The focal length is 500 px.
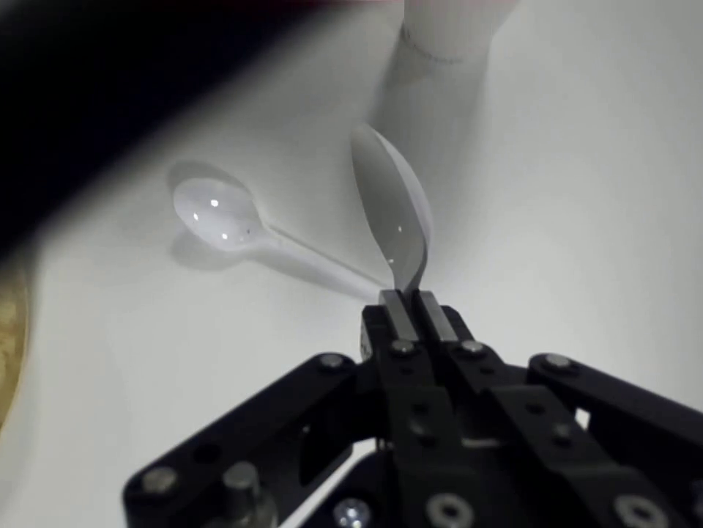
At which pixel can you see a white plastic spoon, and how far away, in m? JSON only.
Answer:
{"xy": [389, 198], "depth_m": 0.178}

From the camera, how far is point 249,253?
30.6 cm

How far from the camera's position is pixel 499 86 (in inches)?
12.37

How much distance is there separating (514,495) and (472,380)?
0.104ft

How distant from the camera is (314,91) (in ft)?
1.03

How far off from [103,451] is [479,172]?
28.4 cm

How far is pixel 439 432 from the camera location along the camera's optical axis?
0.291ft

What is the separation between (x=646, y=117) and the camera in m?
0.31

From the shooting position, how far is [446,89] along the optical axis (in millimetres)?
314

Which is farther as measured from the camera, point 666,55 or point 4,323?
point 666,55

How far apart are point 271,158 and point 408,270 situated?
0.553 feet

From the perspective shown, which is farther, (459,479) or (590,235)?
(590,235)

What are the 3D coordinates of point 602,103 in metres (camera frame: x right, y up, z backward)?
(0.149, 0.096, -0.314)

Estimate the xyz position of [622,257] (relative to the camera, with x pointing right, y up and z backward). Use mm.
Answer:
(156, 4, -306)

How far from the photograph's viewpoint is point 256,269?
0.999 ft

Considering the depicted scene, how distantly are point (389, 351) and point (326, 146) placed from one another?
21.2 cm

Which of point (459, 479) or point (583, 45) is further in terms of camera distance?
point (583, 45)

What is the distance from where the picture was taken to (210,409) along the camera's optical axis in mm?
297
